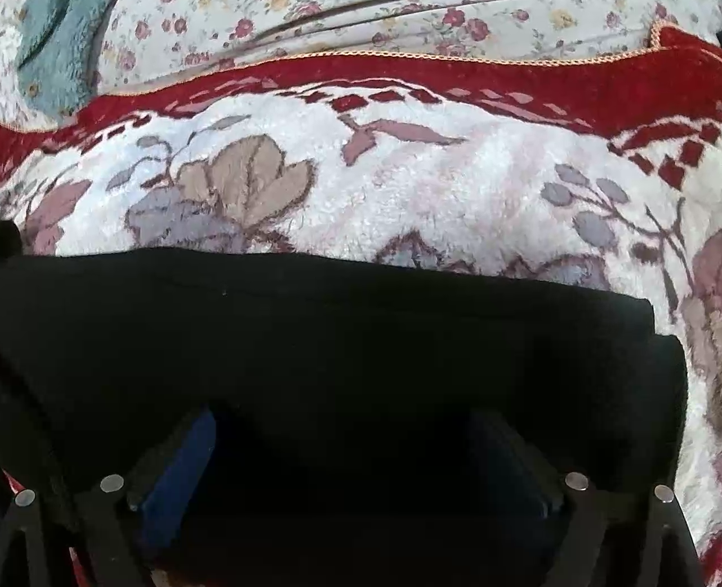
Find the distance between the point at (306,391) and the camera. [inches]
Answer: Its depth is about 4.5 in.
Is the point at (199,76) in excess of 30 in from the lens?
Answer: No
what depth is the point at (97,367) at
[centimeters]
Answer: About 11.6 cm from the camera.
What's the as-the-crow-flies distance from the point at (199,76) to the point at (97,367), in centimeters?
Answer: approx 36.7 cm
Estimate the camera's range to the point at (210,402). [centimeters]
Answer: The depth is 11.1 cm.
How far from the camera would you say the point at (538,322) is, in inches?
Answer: Looks like 4.7 in.
